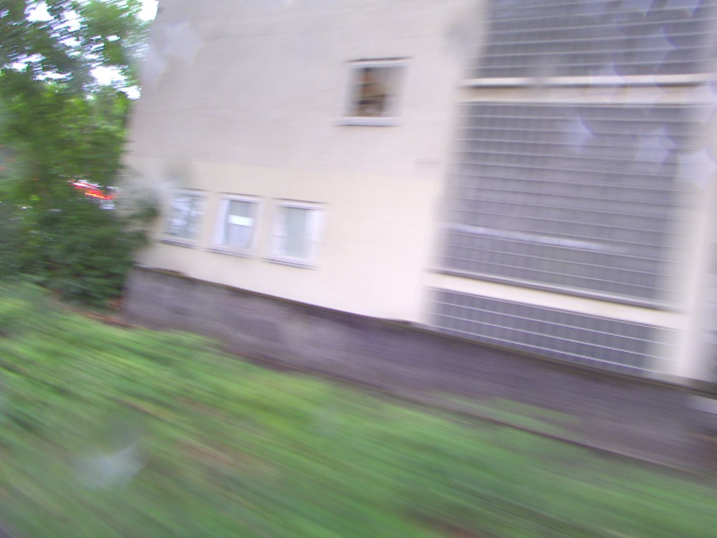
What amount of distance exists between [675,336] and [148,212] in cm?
1112

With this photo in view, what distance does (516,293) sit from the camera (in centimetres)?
790

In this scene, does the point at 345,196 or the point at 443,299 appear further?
the point at 345,196

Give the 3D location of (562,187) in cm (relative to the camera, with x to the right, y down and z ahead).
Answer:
(326, -125, 778)

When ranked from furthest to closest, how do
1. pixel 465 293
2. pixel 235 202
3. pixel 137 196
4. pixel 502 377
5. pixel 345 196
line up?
pixel 137 196, pixel 235 202, pixel 345 196, pixel 465 293, pixel 502 377

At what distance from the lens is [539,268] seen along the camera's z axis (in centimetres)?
779

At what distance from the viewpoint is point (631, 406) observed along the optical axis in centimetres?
508

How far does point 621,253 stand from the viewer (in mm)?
7203

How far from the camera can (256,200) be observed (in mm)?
10814

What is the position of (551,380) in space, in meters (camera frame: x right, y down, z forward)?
(2.25, 1.25, 5.62)

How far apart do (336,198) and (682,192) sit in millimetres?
5832

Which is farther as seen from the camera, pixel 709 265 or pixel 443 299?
pixel 443 299

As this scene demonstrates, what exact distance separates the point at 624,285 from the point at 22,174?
1371 cm

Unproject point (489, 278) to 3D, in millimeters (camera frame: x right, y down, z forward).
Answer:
(2162, 154, 8081)

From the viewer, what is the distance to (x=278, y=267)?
33.7ft

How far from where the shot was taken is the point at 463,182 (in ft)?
28.8

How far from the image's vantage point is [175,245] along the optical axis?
11767 mm

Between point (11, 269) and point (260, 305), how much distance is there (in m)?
8.30

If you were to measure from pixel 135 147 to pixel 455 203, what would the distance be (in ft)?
27.4

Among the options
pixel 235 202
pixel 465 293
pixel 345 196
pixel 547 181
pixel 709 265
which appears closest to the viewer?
pixel 709 265

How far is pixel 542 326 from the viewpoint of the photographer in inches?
301

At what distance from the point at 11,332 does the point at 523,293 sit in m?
6.52

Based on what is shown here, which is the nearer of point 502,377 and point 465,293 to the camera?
point 502,377
